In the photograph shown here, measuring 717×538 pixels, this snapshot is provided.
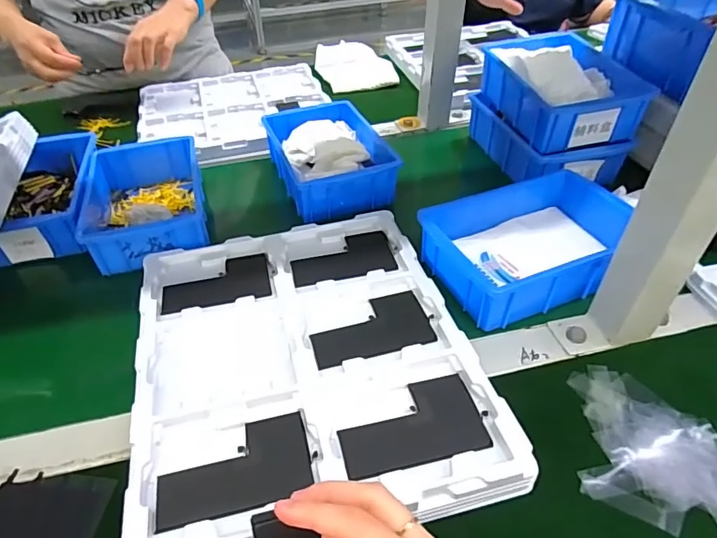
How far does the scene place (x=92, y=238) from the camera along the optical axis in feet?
1.595

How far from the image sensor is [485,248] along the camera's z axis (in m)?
0.540

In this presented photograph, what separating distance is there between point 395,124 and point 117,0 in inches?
20.67

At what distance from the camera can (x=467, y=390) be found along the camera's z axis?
388mm

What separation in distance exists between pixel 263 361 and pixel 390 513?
0.195 m

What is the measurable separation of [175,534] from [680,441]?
37.0 cm

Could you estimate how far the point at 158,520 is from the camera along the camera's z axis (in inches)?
12.20

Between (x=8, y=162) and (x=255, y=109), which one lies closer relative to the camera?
(x=8, y=162)

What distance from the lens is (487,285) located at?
17.11 inches

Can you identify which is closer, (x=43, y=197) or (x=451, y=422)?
(x=451, y=422)

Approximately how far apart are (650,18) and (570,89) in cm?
13.2

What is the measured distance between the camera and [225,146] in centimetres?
71.2

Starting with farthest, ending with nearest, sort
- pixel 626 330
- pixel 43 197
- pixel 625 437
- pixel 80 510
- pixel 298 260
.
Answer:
pixel 43 197, pixel 298 260, pixel 626 330, pixel 625 437, pixel 80 510

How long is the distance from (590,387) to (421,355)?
0.142m

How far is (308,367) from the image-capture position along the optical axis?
1.304 feet

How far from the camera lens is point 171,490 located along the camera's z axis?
325 millimetres

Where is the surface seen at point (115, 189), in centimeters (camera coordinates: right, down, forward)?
(-32.9, -10.7, 63.4)

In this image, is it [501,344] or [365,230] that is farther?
[365,230]

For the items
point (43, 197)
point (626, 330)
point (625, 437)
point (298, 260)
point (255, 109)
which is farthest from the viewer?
point (255, 109)

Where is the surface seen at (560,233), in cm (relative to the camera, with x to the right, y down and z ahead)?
(22.0, -3.8, 54.7)

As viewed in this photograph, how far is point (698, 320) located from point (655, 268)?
0.423 feet

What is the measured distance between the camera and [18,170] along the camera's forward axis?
1.742 feet

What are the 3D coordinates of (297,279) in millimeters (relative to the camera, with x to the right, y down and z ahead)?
(-61, 10, 480)
